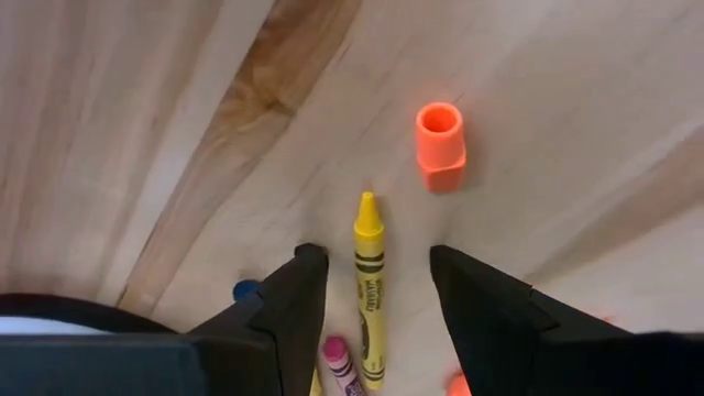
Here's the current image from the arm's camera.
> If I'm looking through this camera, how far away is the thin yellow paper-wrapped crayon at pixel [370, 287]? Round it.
The camera is 4 in from the thin yellow paper-wrapped crayon at pixel [370, 287].
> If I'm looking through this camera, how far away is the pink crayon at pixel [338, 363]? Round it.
The camera is 5 in from the pink crayon at pixel [338, 363].
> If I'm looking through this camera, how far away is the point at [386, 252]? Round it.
The camera is 4 in from the point at [386, 252].
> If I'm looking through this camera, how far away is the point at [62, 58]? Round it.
The camera is 3 in from the point at [62, 58].
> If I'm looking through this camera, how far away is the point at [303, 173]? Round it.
The camera is 3 in from the point at [303, 173].
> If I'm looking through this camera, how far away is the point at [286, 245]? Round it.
The camera is 4 in from the point at [286, 245].
